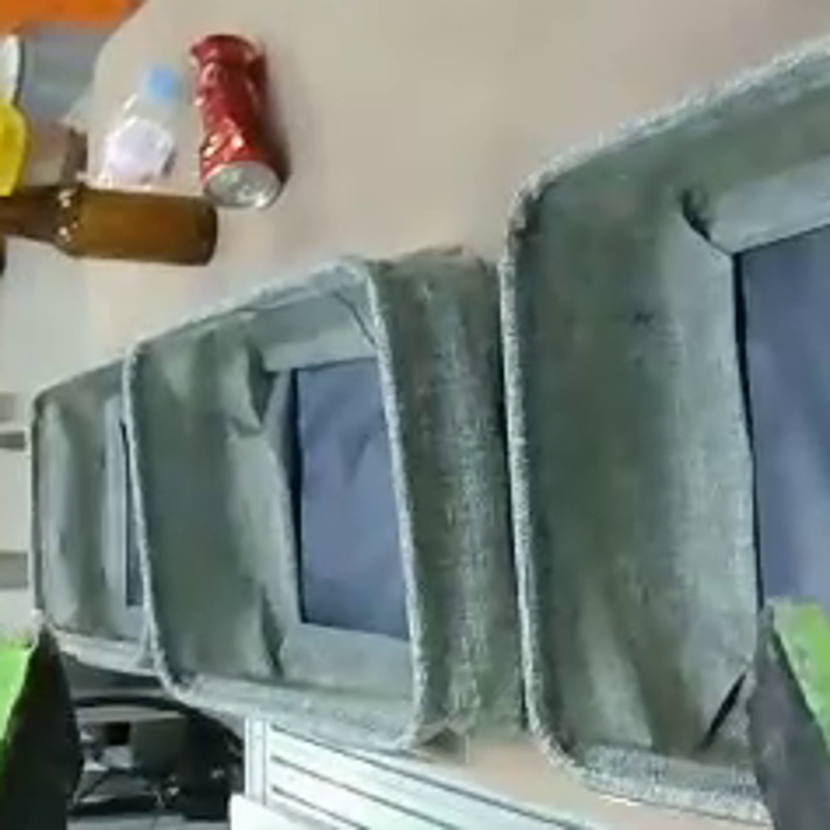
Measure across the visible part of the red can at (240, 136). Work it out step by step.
True size ≈ 12.5 cm
Opposite edges: (232, 38), (246, 209)
Apparent size = √((246 − 232)² + (209 − 38)²) = 172 px
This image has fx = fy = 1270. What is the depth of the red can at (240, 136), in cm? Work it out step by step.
Depth = focal length × true size ÷ apparent size = 1270 × 12.5 ÷ 172 = 92.3 cm
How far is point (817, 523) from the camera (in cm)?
43.0
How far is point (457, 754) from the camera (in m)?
0.624
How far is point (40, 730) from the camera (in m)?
0.133
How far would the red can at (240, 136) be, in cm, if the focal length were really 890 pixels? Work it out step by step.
Depth = focal length × true size ÷ apparent size = 890 × 12.5 ÷ 172 = 64.7 cm
